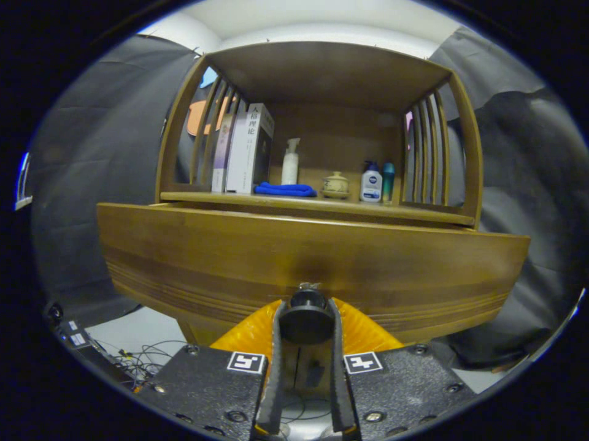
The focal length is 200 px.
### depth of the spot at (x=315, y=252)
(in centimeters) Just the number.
12.9

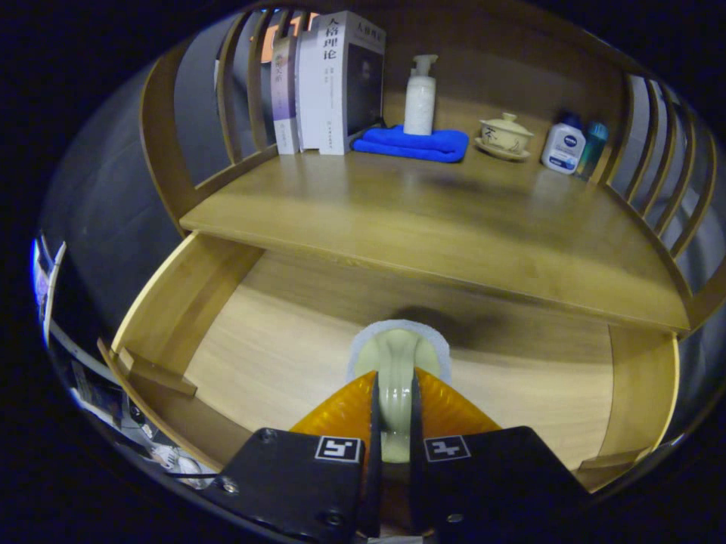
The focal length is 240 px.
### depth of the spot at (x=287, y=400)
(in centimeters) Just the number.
18.1

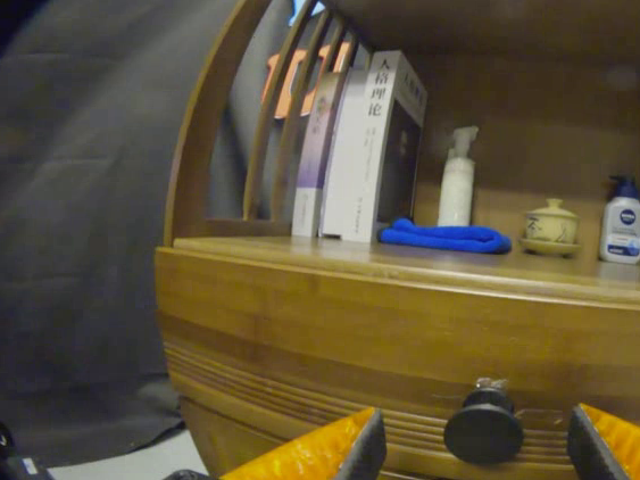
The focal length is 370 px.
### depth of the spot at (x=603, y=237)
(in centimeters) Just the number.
38.1

